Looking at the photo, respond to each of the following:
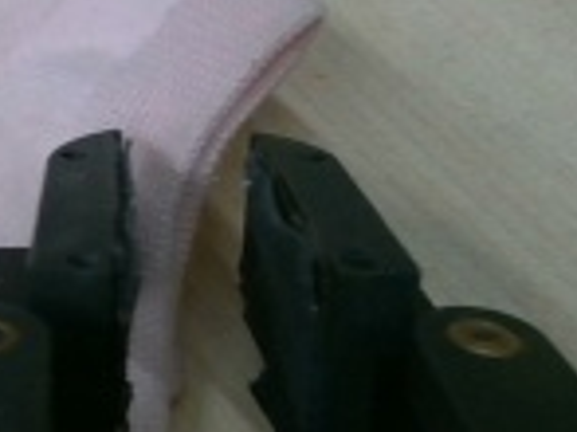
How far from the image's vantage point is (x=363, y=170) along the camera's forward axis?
0.128 m

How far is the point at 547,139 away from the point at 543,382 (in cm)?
6.4

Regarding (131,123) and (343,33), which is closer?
(131,123)

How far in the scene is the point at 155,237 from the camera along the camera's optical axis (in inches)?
3.74

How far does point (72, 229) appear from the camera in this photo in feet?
0.259

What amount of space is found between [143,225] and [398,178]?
0.046m

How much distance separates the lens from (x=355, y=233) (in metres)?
0.081

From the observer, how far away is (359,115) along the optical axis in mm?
130

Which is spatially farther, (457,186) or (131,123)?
(457,186)

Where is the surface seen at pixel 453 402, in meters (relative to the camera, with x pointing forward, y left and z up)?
(0.068, -0.012, -0.014)

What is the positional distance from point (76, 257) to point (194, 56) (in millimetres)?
36

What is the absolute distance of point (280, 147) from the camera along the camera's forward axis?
96 millimetres

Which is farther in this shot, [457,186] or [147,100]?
[457,186]

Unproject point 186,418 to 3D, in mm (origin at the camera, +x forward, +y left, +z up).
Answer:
(124, 15, -29)

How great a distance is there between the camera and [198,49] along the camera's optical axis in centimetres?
10.2

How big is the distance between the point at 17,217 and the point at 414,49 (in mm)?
64

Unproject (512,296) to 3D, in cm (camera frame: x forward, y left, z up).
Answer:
(12.5, -2.9, -1.1)

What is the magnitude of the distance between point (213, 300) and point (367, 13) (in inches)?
1.92

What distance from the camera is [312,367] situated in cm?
7.8

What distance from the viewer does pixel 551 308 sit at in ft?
0.408
